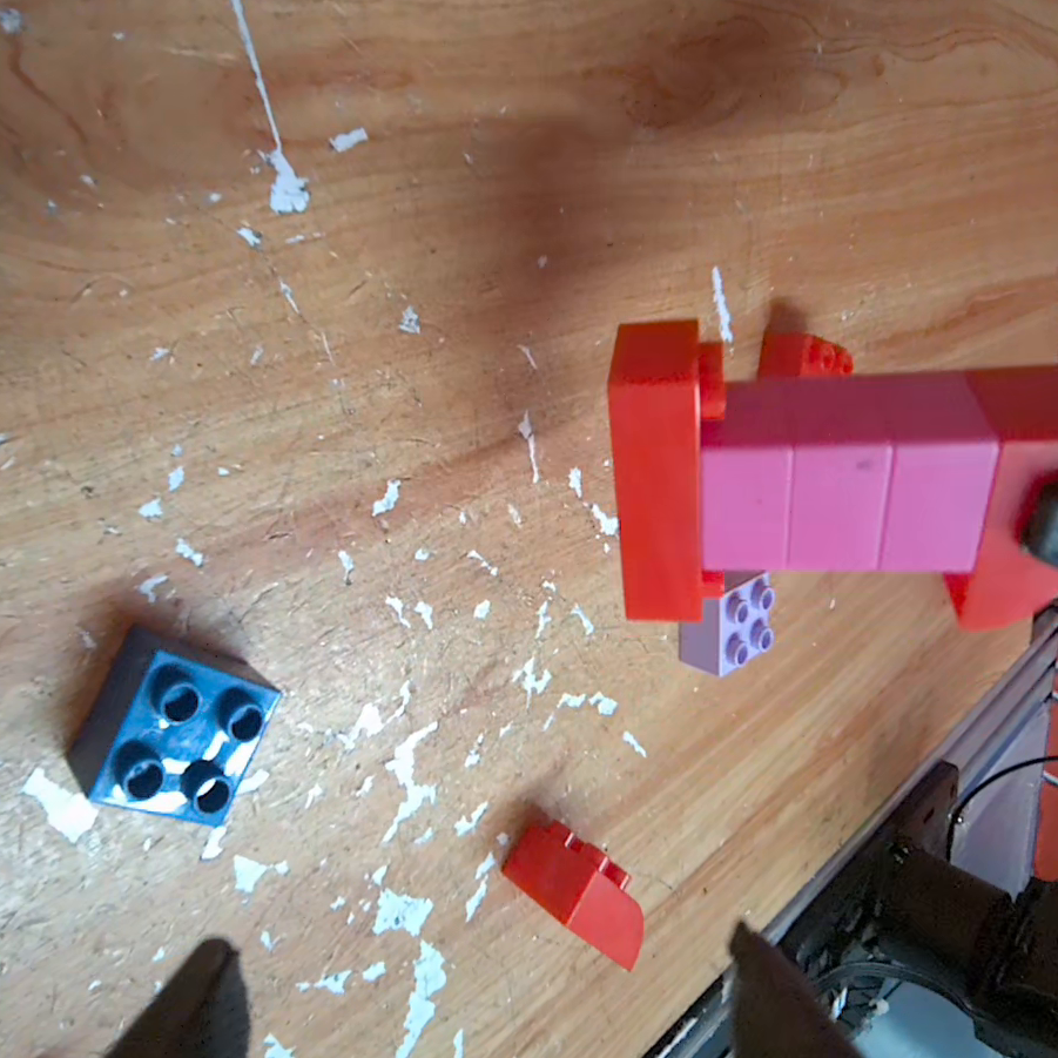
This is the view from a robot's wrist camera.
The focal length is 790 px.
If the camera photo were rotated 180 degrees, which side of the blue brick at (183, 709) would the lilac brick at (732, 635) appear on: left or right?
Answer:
left
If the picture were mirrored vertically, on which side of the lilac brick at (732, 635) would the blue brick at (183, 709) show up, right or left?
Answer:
left
